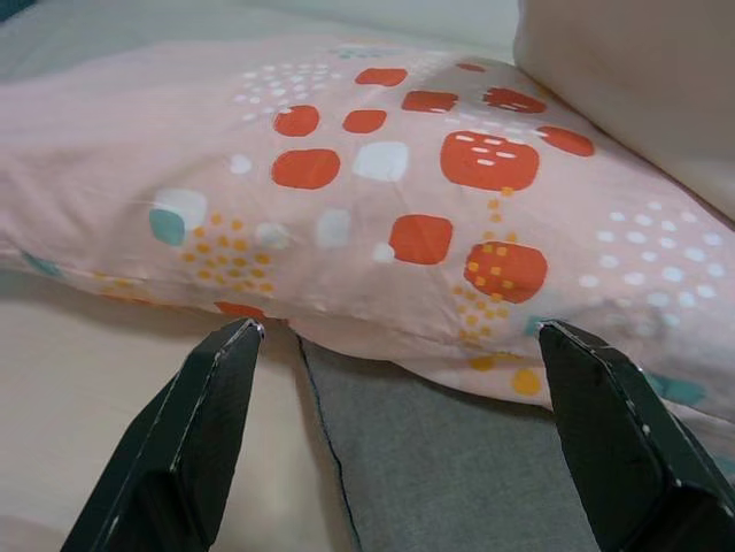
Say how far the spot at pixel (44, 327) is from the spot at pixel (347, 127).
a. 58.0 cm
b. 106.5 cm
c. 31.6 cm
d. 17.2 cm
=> c.
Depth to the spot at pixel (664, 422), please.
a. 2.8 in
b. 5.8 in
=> a.
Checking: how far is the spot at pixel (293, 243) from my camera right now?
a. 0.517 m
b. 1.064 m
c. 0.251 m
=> c.
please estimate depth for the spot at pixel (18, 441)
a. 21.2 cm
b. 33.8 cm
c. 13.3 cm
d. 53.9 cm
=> b.
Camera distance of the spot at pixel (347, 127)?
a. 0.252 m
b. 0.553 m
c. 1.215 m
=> a.
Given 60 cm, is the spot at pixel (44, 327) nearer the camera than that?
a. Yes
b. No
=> a.
